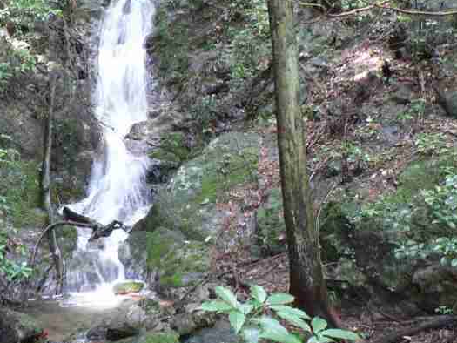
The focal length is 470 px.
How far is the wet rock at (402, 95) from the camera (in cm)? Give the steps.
Opposite edges: (390, 94), (412, 94)
True size ≈ 30.5 cm
Size in the image = 412 - 390 = 22 px
Distance = focal length * true size / size in the image = 470 * 30.5 / 22 = 651.6 cm
